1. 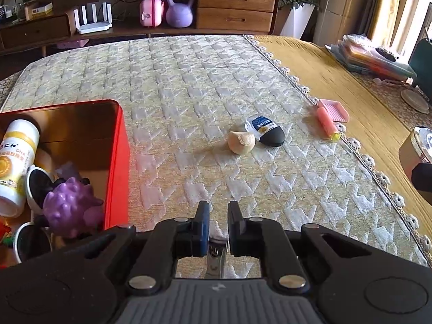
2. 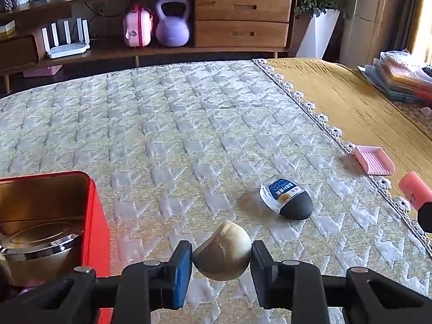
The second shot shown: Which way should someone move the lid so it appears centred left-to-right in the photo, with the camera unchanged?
Right.
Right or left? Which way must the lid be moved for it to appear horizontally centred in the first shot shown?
Left.
